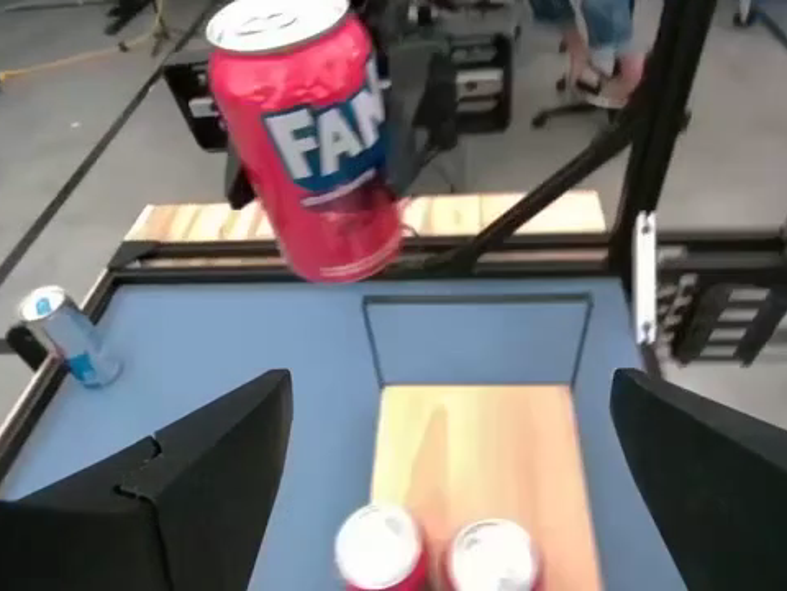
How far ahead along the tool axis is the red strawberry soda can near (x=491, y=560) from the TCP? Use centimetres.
Something like 17 cm.
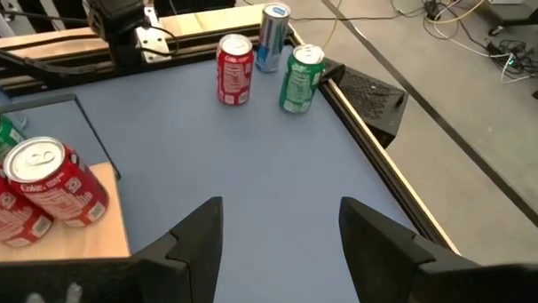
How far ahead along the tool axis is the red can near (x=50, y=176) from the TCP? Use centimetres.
Something like 16 cm.
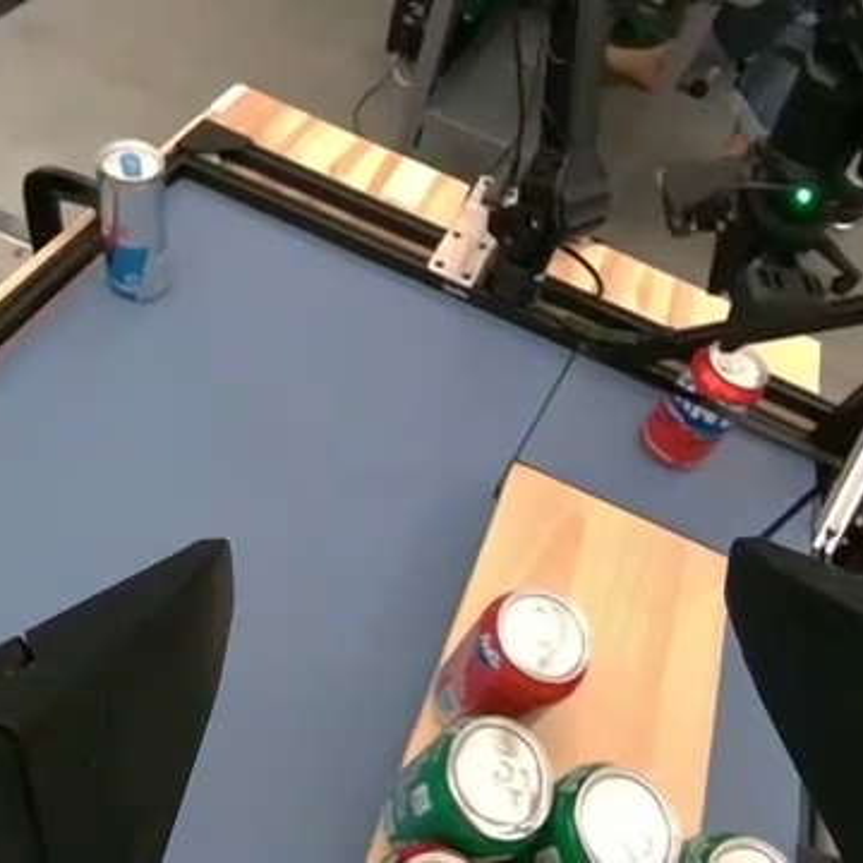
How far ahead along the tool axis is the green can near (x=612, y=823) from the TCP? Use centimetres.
Something like 19 cm.
